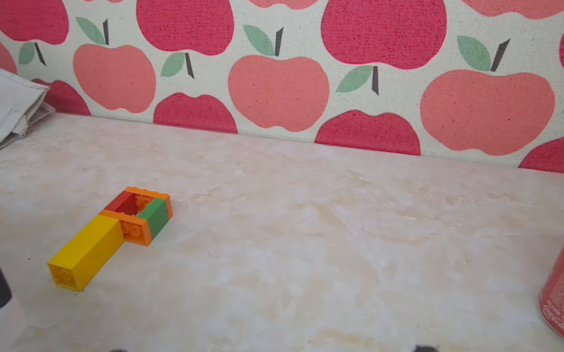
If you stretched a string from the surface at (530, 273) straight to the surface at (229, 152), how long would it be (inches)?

about 17.4 inches

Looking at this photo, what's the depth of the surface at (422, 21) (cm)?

about 57.4 centimetres

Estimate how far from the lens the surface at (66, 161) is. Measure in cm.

about 59.2 centimetres

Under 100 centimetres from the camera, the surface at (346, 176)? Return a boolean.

true

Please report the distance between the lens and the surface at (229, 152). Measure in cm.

about 63.2 centimetres

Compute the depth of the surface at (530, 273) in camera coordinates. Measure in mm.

about 420 millimetres

